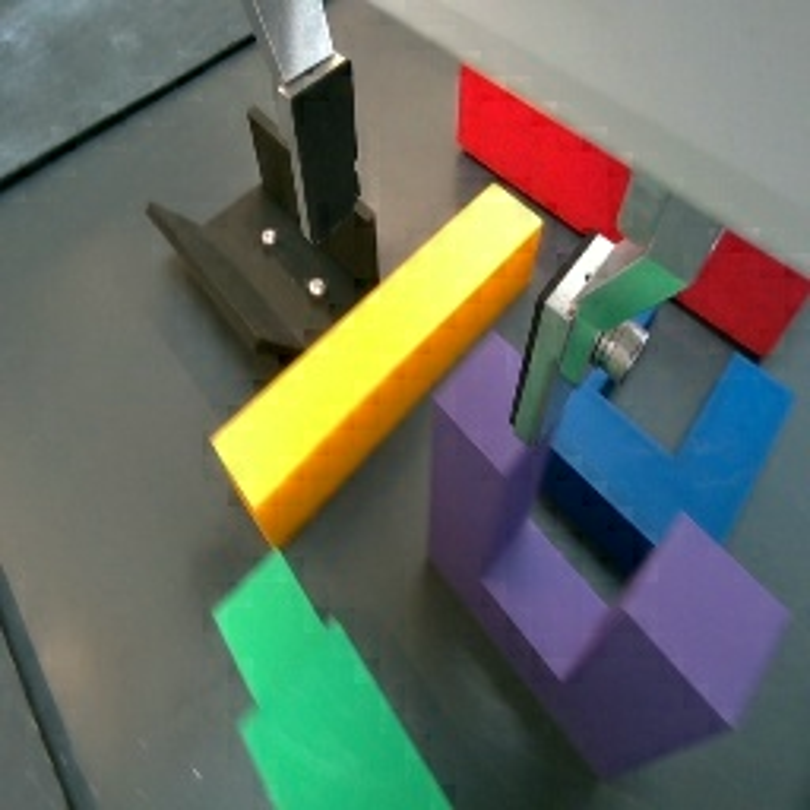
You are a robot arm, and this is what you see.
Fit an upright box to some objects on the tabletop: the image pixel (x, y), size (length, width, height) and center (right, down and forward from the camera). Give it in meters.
1. purple U-shaped block: [656, 672], [0.098, 0.032, 0.099], [0.053, 0.049, 0.182] m
2. yellow rectangular block: [305, 435], [0.196, 0.041, 0.037], [-0.004, -0.021, 0.269] m

